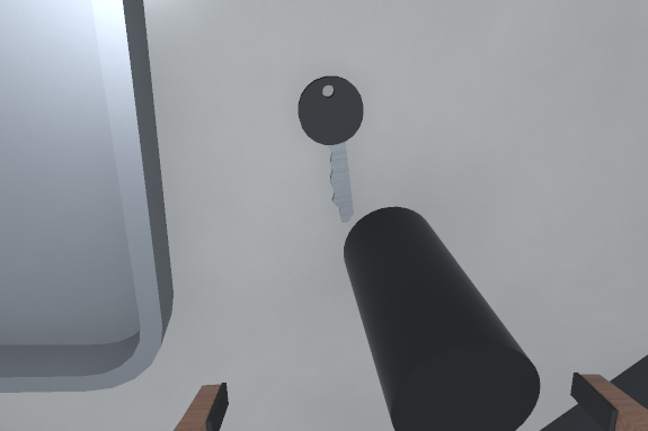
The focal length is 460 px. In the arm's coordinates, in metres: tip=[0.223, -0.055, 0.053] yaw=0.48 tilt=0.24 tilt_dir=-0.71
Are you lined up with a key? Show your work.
Key: pixel (334, 129)
Going straight down, the gripper lands at: (359, 270)
Error right in the picture ≈ -0.010 m
Error up in the picture ≈ 0.059 m
Picture right, in the arm's axes = (cos(yaw), sin(yaw)) = (cos(0.48), sin(0.48)) = (0.887, 0.462)
Picture up, in the arm's axes = (-sin(yaw), cos(yaw)) = (-0.462, 0.887)
Move = error right × picture right + error up × picture up = -0.010 × (0.887, 0.462) + 0.059 × (-0.462, 0.887) = (-0.036, 0.048) m
Target = tip + move = (0.223, -0.055) + (-0.036, 0.048) = (0.187, -0.007) m
Distance to move = √((-0.036)² + 0.048²) = 0.060 m
Lined up (within 0.02 m)? 0.060 ≥ 0.02, so no
